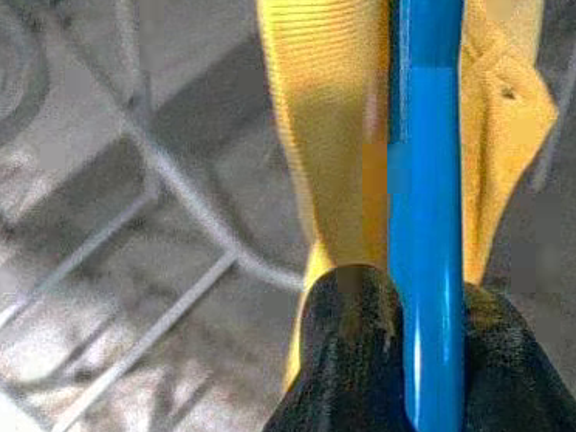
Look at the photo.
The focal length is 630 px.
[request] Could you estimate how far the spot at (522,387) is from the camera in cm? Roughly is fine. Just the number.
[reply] 6
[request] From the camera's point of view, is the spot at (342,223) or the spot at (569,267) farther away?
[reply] spot at (569,267)
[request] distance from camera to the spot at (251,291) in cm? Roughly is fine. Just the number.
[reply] 94
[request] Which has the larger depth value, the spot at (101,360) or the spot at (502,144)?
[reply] spot at (101,360)
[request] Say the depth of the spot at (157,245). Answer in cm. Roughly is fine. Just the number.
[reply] 105
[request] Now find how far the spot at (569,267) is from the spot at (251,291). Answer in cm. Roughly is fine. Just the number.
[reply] 47
